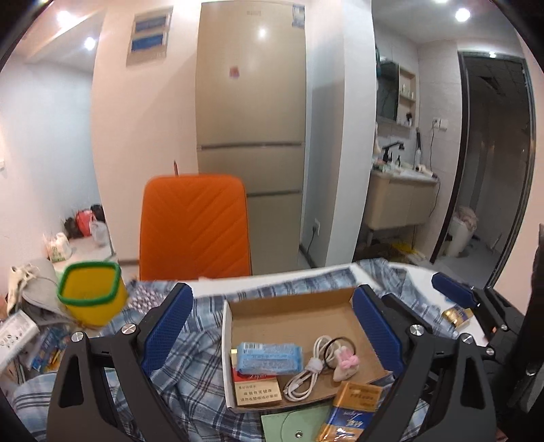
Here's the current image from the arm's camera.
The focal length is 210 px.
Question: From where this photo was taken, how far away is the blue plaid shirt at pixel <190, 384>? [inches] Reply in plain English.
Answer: The depth of the blue plaid shirt at pixel <190, 384> is 8.4 inches.

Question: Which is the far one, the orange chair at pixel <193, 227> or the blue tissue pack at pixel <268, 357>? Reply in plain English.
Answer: Between the orange chair at pixel <193, 227> and the blue tissue pack at pixel <268, 357>, the greater distance from the camera belongs to the orange chair.

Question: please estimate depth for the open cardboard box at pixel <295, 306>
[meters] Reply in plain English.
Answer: The camera is separated from the open cardboard box at pixel <295, 306> by 0.348 meters.

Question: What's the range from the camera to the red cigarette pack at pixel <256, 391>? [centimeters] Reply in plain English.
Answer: From where the picture was taken, the red cigarette pack at pixel <256, 391> is about 20.1 centimeters away.

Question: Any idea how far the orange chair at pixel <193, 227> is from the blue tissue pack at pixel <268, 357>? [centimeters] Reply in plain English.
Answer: The segment joining the orange chair at pixel <193, 227> and the blue tissue pack at pixel <268, 357> has a length of 45.6 centimeters.

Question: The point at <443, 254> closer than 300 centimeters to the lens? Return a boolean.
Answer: True

